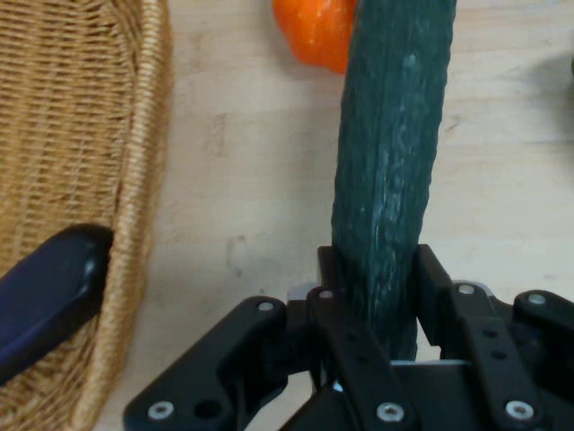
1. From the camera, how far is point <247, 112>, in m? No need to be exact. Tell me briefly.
Point <247, 112> has a depth from the camera of 0.30 metres.
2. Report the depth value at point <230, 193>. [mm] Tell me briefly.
The estimated depth of point <230, 193> from the camera is 298 millimetres.
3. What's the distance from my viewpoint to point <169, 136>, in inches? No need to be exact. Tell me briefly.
The estimated depth of point <169, 136> from the camera is 12 inches.
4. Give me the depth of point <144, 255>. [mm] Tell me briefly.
Point <144, 255> has a depth from the camera of 260 millimetres.
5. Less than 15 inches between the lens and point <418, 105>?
Yep.
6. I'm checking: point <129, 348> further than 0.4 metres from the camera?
Nope.
